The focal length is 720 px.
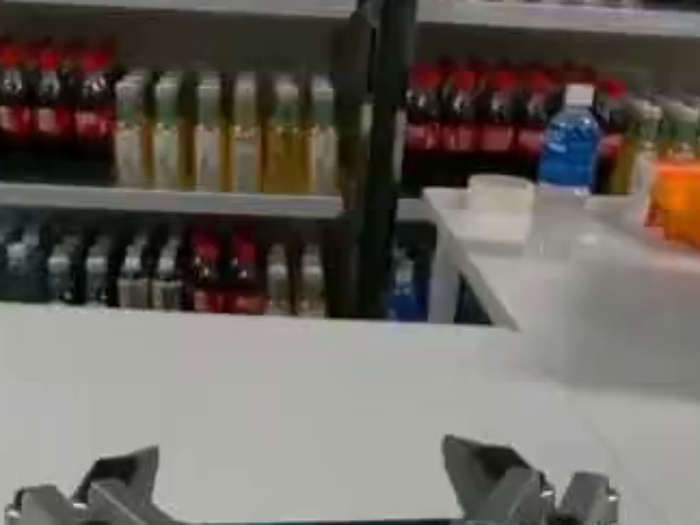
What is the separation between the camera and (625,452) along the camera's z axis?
0.499 metres

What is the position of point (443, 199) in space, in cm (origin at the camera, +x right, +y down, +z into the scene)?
(14.4, -9.7, 115.6)

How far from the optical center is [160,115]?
1299 mm

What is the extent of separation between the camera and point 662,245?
1.003 metres

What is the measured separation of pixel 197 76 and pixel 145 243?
35.1cm

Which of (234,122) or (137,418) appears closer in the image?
(137,418)

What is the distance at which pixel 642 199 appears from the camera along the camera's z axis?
109.9cm

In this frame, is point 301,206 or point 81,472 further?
point 301,206

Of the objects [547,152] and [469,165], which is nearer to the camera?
[547,152]

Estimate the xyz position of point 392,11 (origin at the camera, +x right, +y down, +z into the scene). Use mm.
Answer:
(62, -390, 1155)

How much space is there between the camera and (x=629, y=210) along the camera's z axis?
1124 mm

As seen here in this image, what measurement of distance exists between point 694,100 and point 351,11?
71.9 centimetres

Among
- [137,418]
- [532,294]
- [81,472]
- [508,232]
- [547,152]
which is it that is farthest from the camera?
[508,232]

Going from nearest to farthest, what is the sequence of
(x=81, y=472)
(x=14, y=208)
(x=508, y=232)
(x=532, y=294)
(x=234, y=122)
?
1. (x=81, y=472)
2. (x=532, y=294)
3. (x=508, y=232)
4. (x=234, y=122)
5. (x=14, y=208)

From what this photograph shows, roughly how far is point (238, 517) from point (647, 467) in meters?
0.275

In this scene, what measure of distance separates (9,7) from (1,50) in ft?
0.726

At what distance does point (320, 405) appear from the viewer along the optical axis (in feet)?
1.707

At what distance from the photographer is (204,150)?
1314 mm

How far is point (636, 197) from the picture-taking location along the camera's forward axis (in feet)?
3.651

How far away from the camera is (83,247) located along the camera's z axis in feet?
4.714

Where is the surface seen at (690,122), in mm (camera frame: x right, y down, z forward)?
(630, -259, 1406)

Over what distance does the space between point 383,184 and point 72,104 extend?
1.904 ft

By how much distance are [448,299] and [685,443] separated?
0.723 m
